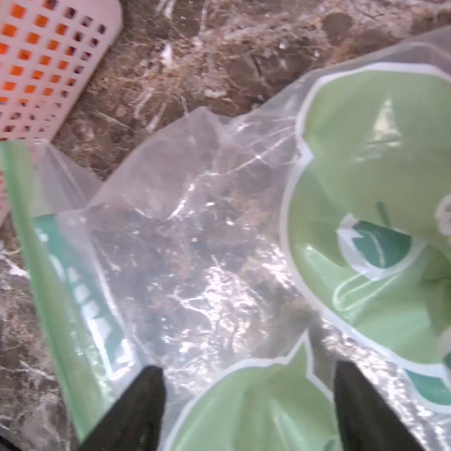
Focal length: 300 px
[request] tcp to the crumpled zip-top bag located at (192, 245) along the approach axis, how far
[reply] Around 4.4 inches
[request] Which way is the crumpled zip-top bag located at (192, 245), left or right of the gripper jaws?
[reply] Left
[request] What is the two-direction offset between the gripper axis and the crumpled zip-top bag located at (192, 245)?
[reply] Left by 1.6 inches / down by 1.0 inches
